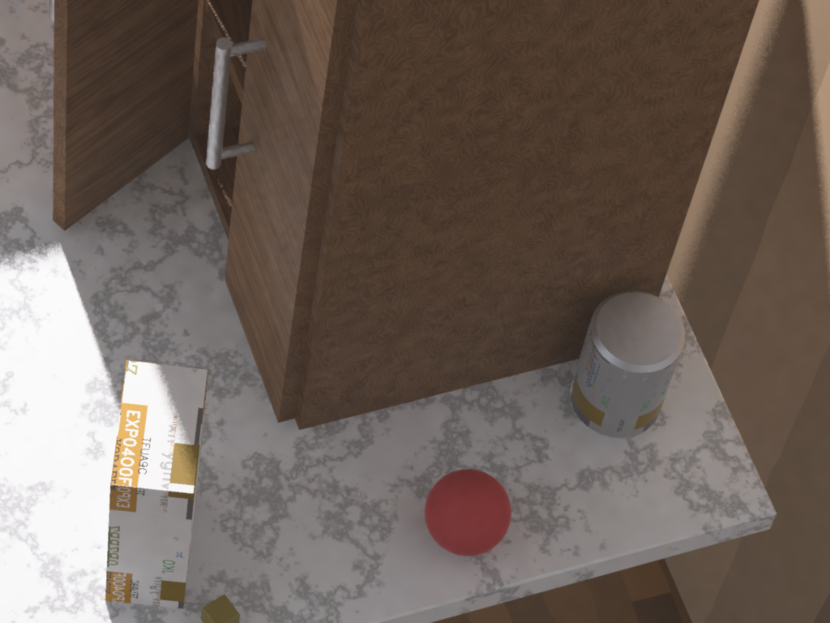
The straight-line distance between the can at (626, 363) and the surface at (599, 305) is 0.06 meters.
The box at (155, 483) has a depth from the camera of 2.03 meters.
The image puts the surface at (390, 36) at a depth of 1.86 meters.
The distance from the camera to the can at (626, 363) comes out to 2.21 meters.
